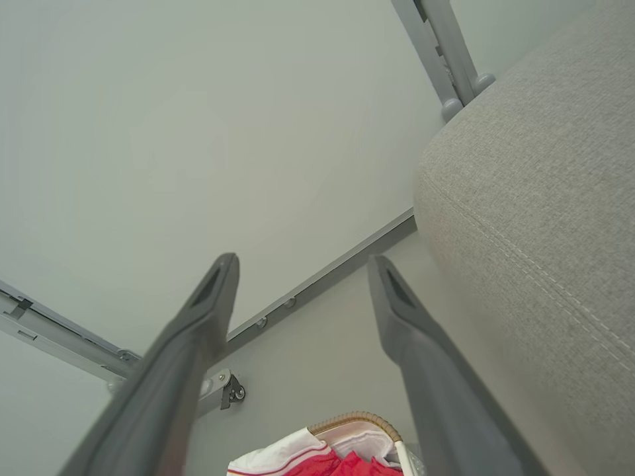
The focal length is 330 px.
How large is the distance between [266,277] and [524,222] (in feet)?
1.971

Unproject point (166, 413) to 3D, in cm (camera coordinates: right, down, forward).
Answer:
(-2.9, 3.3, 5.9)

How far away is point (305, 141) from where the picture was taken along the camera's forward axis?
0.618 meters

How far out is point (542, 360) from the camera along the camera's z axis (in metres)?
0.225

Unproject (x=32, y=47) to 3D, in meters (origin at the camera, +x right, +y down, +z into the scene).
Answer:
(-0.436, -0.294, 0.443)

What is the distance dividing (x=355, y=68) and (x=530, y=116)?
362 millimetres

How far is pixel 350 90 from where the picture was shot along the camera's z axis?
585 mm

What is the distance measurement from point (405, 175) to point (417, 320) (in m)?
0.650

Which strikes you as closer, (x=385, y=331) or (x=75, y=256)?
(x=385, y=331)

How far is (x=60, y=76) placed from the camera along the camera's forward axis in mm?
474

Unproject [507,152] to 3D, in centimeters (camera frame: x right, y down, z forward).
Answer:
(16.0, -7.2, 28.2)

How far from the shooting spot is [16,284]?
0.646m

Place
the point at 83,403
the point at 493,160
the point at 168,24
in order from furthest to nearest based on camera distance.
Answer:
1. the point at 83,403
2. the point at 168,24
3. the point at 493,160

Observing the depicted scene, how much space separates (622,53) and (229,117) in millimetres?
511

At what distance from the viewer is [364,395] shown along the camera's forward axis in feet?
1.957

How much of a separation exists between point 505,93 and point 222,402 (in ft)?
2.541

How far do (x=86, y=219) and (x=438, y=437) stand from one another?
2.412ft

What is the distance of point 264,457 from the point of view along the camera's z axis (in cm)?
44.8

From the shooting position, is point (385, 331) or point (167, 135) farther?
point (167, 135)

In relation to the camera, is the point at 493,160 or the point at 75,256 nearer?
the point at 493,160

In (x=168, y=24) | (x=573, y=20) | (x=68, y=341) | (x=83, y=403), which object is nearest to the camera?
(x=573, y=20)

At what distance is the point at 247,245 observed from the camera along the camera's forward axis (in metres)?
0.713

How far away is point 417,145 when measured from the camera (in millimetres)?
663
